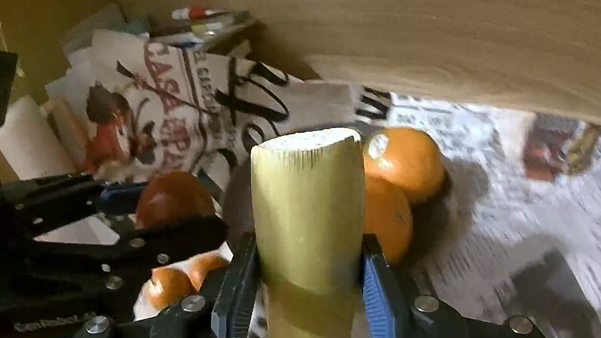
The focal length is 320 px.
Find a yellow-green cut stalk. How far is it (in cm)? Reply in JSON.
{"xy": [308, 178], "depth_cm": 9.4}
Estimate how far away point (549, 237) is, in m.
0.204
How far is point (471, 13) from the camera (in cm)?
25.8
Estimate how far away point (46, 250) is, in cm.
9.3
